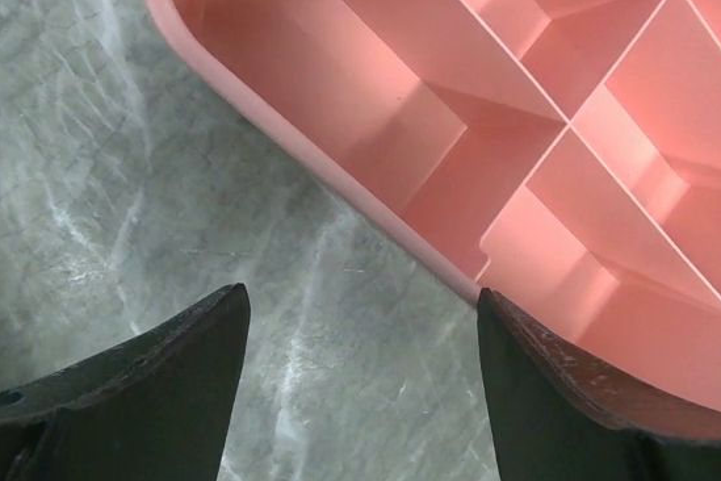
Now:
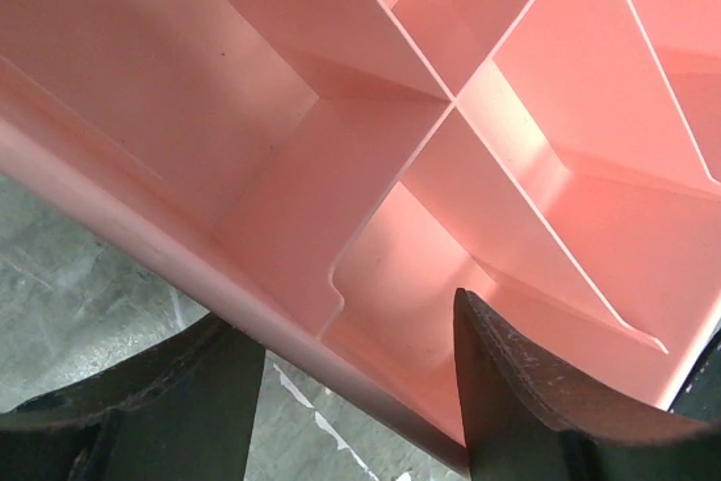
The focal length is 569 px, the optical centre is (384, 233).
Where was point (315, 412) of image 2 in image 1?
hidden
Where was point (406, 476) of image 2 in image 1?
hidden
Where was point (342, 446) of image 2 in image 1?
hidden
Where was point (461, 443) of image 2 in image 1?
moved
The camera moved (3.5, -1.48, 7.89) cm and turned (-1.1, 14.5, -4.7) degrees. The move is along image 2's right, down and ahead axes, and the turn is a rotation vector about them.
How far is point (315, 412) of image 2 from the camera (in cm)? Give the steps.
Match in image 1: hidden, so can't triangulate
Estimated depth ≈ 20.6 cm
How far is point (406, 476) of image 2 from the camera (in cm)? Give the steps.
Match in image 1: hidden, so can't triangulate
Estimated depth ≈ 23.8 cm
